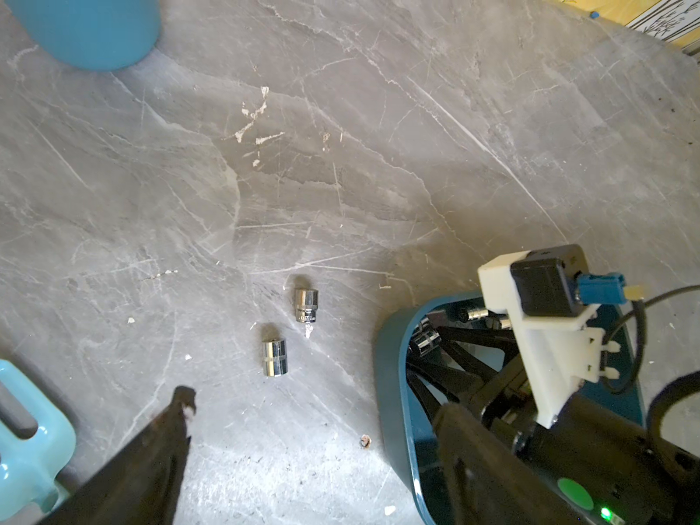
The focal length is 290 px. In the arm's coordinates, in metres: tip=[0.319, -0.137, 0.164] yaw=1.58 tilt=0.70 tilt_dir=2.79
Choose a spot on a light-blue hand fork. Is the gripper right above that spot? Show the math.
Light-blue hand fork: at (20, 484)
Spot straight below the gripper: (256, 354)
Error right in the picture ≈ -0.147 m
Error up in the picture ≈ -0.068 m
Picture right, in the arm's axes = (cos(yaw), sin(yaw)) = (cos(1.58), sin(1.58)) = (-0.009, 1.000)
Picture up, in the arm's axes = (-sin(yaw), cos(yaw)) = (-1.000, -0.009)
Move = error right × picture right + error up × picture up = -0.147 × (-0.009, 1.000) + (-0.068) × (-1.000, -0.009) = (0.069, -0.146) m
New position = tip + move = (0.319, -0.137) + (0.069, -0.146) = (0.388, -0.283) m
Length of the move = √(0.069² + (-0.146)²) = 0.161 m
Lined up (within 0.02 m)? 0.161 ≥ 0.02, so no
